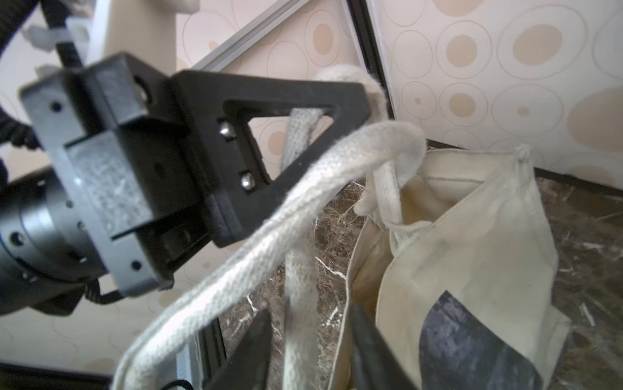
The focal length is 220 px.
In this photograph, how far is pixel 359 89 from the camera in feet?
0.318

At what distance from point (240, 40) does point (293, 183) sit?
434 mm

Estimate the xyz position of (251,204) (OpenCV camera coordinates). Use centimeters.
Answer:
(-2.4, 0.4, 8.9)

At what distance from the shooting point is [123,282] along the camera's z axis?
65mm

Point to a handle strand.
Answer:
[300, 296]

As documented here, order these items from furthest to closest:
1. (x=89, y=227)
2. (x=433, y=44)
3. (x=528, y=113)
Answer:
1. (x=433, y=44)
2. (x=528, y=113)
3. (x=89, y=227)

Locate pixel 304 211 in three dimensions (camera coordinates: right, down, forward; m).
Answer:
(-0.002, 0.006, 0.073)

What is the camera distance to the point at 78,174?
0.060 meters

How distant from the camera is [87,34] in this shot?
3.47 inches

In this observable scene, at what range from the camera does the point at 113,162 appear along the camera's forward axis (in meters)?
0.060

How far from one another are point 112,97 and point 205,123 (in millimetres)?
27

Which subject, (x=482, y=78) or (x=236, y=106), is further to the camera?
(x=482, y=78)

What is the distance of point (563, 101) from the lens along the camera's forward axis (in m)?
0.355

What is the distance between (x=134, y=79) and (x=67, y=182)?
3.3 centimetres

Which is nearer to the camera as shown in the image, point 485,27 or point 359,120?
point 359,120

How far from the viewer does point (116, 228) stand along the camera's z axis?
6.2cm

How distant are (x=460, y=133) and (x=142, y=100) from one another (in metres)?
0.647

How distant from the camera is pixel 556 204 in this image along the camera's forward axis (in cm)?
37.7
